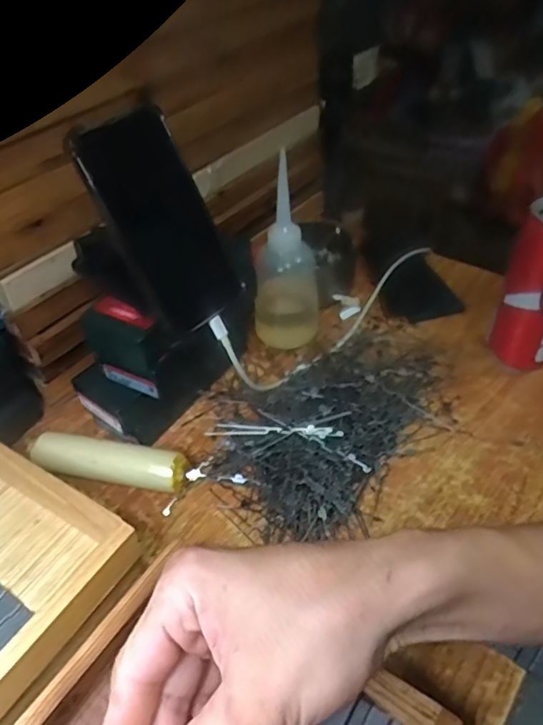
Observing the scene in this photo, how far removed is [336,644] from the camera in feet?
0.671

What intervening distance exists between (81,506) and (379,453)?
0.231 m

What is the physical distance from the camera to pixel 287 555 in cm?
22.8

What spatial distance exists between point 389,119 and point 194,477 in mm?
1623

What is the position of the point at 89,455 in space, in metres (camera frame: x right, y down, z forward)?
(-0.142, 0.072, 0.441)

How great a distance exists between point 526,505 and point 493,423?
3.20 inches

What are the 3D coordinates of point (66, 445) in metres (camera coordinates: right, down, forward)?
(-0.163, 0.066, 0.448)

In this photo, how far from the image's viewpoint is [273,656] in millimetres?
205

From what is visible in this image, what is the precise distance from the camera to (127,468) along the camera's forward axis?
43.2cm

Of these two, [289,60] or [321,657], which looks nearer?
[321,657]

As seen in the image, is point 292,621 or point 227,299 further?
point 227,299

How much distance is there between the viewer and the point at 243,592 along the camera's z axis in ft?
0.712

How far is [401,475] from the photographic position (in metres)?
0.445

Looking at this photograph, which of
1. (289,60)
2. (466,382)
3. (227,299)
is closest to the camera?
(227,299)

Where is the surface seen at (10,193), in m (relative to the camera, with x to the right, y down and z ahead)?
(-0.188, -0.122, 0.406)

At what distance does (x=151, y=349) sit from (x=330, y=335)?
0.715 ft

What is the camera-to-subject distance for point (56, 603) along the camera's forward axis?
324 millimetres

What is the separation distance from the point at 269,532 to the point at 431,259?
38.5cm

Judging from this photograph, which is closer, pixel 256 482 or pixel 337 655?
pixel 337 655

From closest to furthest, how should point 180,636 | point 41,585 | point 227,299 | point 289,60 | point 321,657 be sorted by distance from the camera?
point 321,657, point 180,636, point 41,585, point 227,299, point 289,60

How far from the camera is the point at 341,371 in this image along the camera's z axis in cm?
52.3

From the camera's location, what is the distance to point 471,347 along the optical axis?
547mm

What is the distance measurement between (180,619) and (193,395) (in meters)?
0.317
